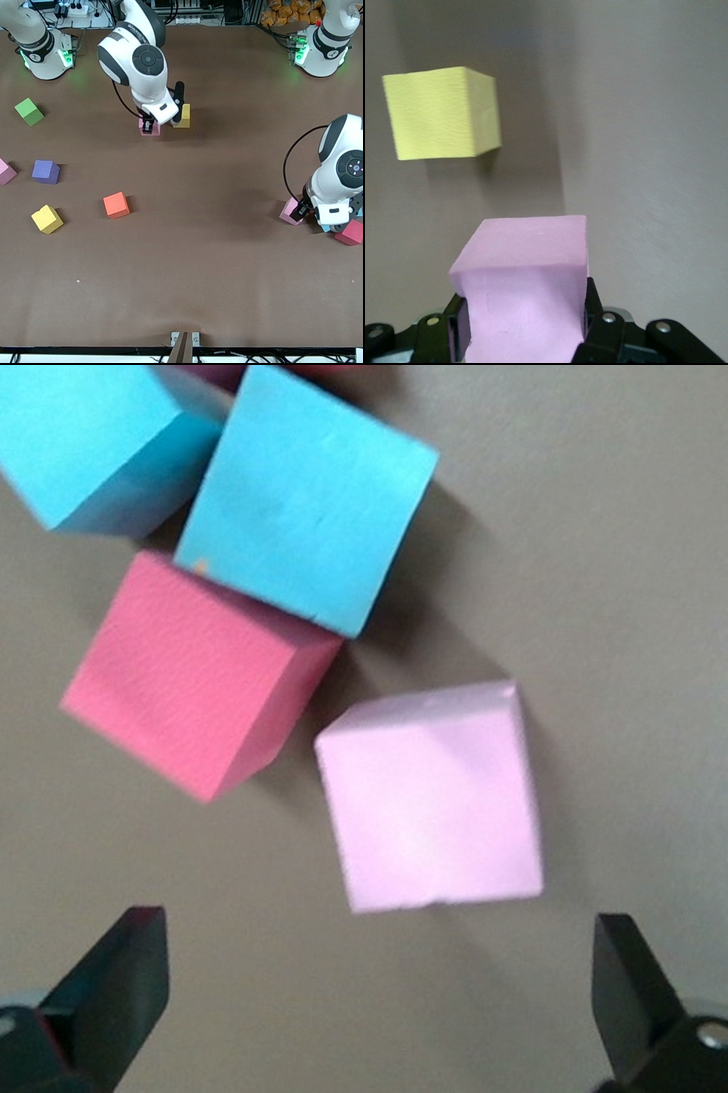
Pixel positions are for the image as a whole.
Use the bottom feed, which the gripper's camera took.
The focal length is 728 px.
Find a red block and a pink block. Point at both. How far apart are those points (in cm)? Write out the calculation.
Red block: pixel (197, 678), depth ≈ 23.0 cm
Pink block: pixel (435, 796), depth ≈ 22.4 cm
Gap in the image plane ≈ 8.4 cm
Depth gap = 23.0 - 22.4 = 0.6 cm
Distance = sqrt(gap in the image plane^2 + depth gap^2) = sqrt(8.4^2 + 0.6^2) = 8.4 cm
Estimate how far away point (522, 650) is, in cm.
27.3
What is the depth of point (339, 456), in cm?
20.9
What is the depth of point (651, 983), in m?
0.12
